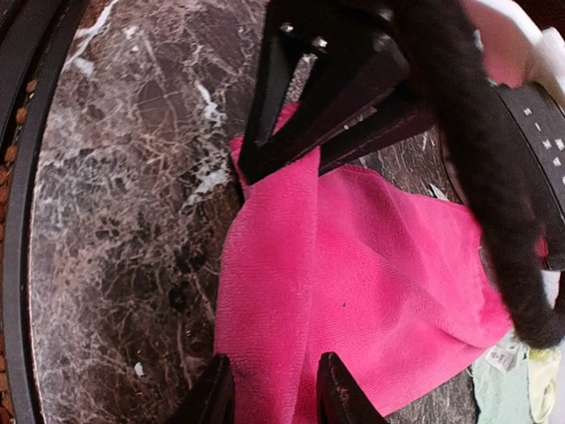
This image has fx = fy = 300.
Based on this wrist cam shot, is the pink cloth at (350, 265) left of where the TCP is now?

no

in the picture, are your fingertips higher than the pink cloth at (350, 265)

no

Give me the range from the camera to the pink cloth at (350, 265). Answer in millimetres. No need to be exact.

149

